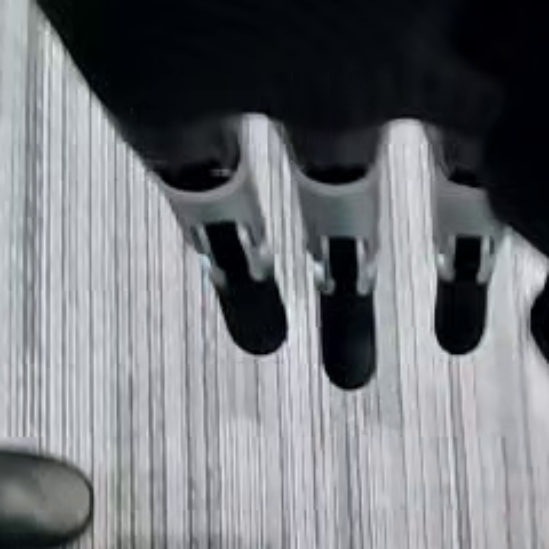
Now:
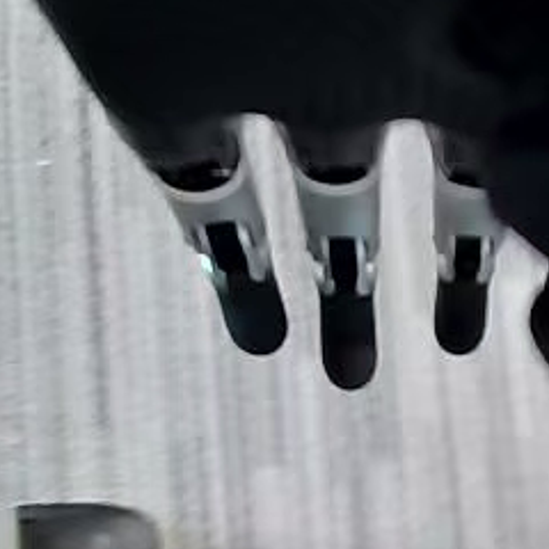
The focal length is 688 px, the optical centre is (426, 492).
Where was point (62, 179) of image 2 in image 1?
[8, 42]
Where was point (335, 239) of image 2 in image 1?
on the gripper
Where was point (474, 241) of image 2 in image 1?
on the gripper
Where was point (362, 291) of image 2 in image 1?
on the gripper
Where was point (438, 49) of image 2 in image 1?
on the gripper
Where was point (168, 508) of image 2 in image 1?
[112, 460]
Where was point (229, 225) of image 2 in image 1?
on the gripper
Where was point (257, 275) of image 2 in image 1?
on the gripper
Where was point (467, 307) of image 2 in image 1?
on the gripper
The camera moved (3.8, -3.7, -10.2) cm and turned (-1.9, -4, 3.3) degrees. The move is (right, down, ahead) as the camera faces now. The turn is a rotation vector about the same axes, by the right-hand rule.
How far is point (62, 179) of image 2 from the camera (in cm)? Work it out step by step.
Same point in image 1: (8, 42)
Lens distortion: small
With the camera's turn undone = (8, 42) rotated by (1.9, 4, -3.3) degrees = (38, 51)
Parallax in y = 51 − 179 = -128 px
Pixels from centre = 51 − 492 = -441 px
Depth = (focal length × move down − pixels from centre × move ahead) ÷ parallax = (688 × (-3.7) − (-441) × (-10.2)) ÷ (-128) = (-2545.6 − 4498.2) ÷ (-128) = -7043.8 ÷ (-128) = 55.0 cm
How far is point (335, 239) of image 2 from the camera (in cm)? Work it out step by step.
Same point in image 1: it moves with the camera, so can't triangulate
Estimated depth ≈ 14.3 cm
